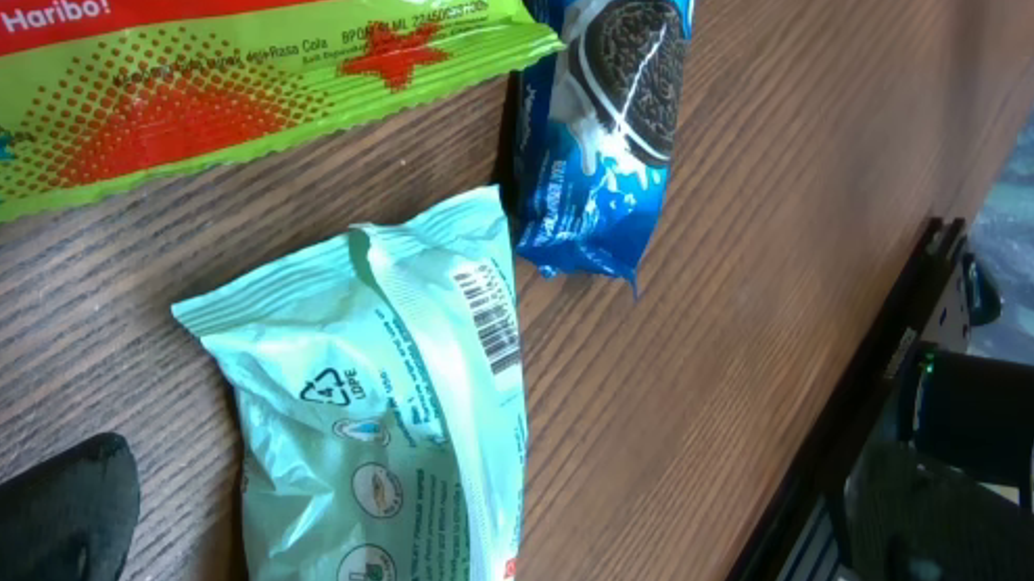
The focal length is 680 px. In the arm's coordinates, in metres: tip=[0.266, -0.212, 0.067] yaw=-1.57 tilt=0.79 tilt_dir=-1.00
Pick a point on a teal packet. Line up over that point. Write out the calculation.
Teal packet: at (360, 337)
Spot straight below the gripper: (333, 401)
Offset right in the picture ≈ 0.004 m
Offset up in the picture ≈ 0.012 m
Picture right, in the arm's axes = (cos(yaw), sin(yaw)) = (cos(-1.57), sin(-1.57)) = (0.001, -1.000)
Picture up, in the arm's axes = (-sin(yaw), cos(yaw)) = (1.000, 0.001)
Move = offset right · picture right + offset up · picture up = 0.004 · (0.001, -1.000) + 0.012 · (1.000, 0.001) = (0.012, -0.004) m
New position = tip + move = (0.266, -0.212) + (0.012, -0.004) = (0.278, -0.216) m
Length of the move = √(0.012² + (-0.004)²) = 0.013 m
Lined up already (within 0.02 m)? 0.013 < 0.02, so yes
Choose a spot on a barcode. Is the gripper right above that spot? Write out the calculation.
Barcode: at (479, 283)
Spot straight below the gripper: (333, 401)
Offset right in the picture ≈ 0.039 m
Offset up in the picture ≈ 0.018 m
Picture right, in the arm's axes = (cos(yaw), sin(yaw)) = (cos(-1.57), sin(-1.57)) = (0.001, -1.000)
Picture up, in the arm's axes = (-sin(yaw), cos(yaw)) = (1.000, 0.001)
Move = offset right · picture right + offset up · picture up = 0.039 · (0.001, -1.000) + 0.018 · (1.000, 0.001) = (0.018, -0.039) m
New position = tip + move = (0.266, -0.212) + (0.018, -0.039) = (0.284, -0.251) m
Length of the move = √(0.018² + (-0.039)²) = 0.043 m
Lined up (within 0.02 m)? 0.043 ≥ 0.02, so no
